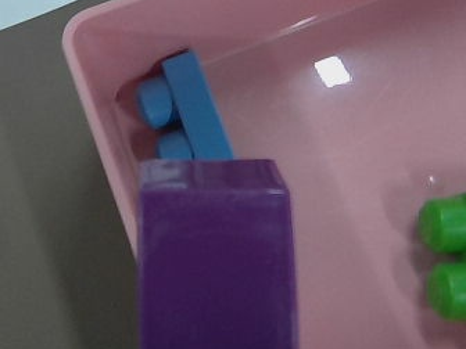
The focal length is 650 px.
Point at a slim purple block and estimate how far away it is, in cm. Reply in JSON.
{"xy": [218, 310], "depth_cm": 12.1}
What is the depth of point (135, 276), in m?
0.347
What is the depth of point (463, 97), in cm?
36.8
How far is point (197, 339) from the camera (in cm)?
12.2
